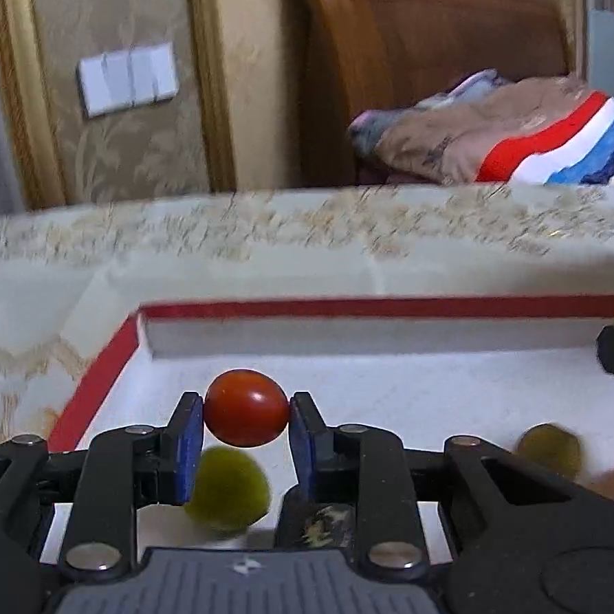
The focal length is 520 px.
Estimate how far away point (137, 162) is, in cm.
88.5
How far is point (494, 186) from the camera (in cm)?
49.5
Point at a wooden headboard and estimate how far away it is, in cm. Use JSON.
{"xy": [397, 30], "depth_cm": 113.8}
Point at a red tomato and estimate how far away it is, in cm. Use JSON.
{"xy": [244, 402], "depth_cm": 14.8}
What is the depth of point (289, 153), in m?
1.160
